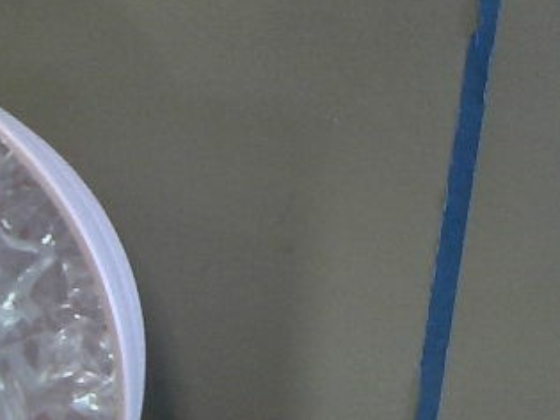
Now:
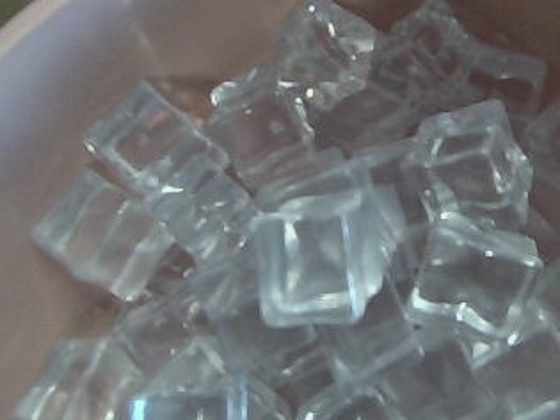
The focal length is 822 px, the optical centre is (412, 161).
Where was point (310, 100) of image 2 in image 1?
out of view
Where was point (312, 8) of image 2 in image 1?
out of view
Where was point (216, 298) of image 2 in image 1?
out of view
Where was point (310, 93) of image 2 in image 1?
out of view
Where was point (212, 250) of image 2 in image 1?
out of view
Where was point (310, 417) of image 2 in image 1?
out of view
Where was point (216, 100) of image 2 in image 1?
out of view
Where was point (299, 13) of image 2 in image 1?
out of view
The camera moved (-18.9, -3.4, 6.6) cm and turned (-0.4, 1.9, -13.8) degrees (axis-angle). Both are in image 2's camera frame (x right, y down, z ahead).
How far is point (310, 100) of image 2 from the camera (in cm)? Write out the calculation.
Match in image 1: out of view, so can't triangulate
Depth by eye ≈ 19.9 cm
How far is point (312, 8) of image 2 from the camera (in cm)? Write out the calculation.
Match in image 1: out of view, so can't triangulate
Depth by eye ≈ 19.0 cm
